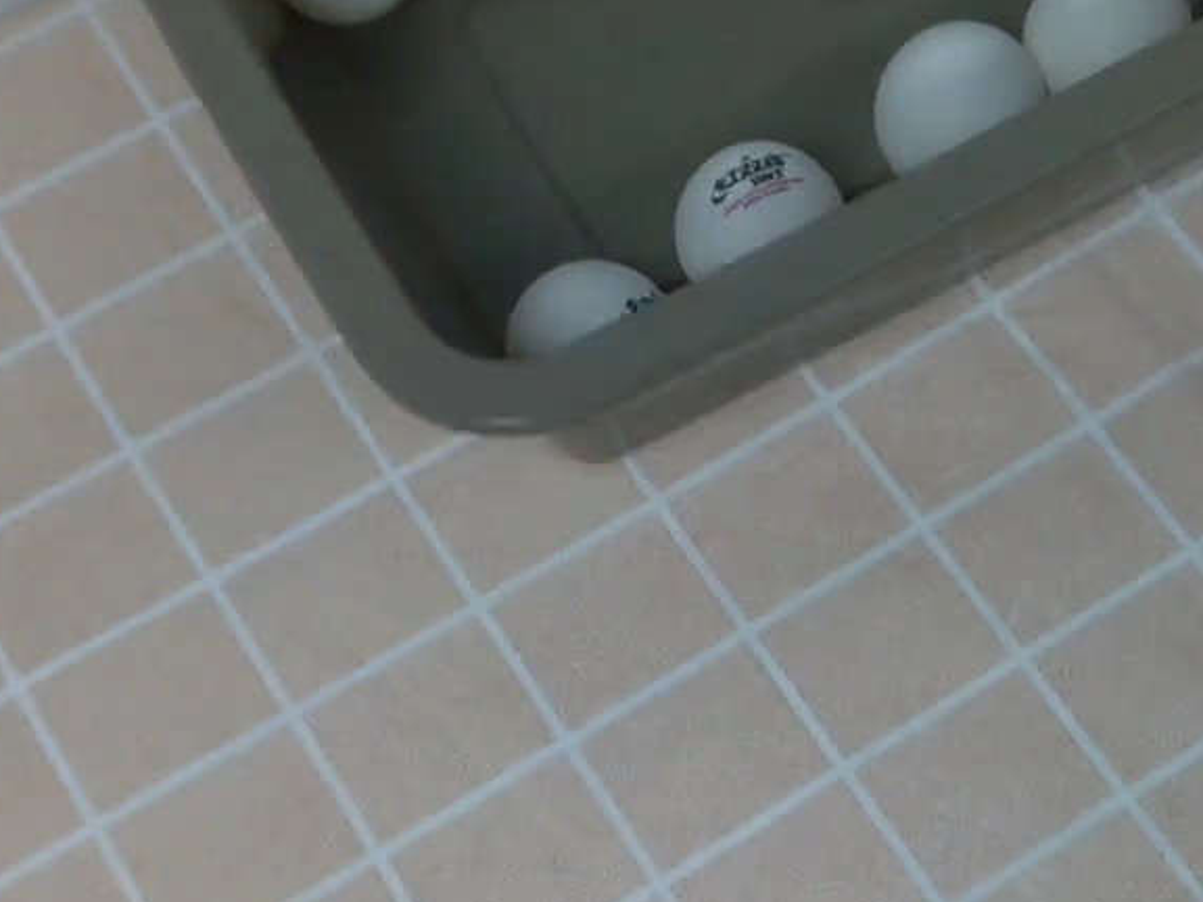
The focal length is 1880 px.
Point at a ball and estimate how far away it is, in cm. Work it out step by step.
Location: (965, 76)
Edge pixels: (876, 121), (1022, 45)
Size in pixels = √((1022 − 876)² + (121 − 45)²) = 165 px
Physical size ≈ 3.7 cm
Depth = focal length × physical size ÷ size in pixels = 1880 × 3.7 ÷ 165 = 42.2 cm
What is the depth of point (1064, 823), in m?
0.40
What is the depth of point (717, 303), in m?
0.35
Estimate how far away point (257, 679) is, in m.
0.42
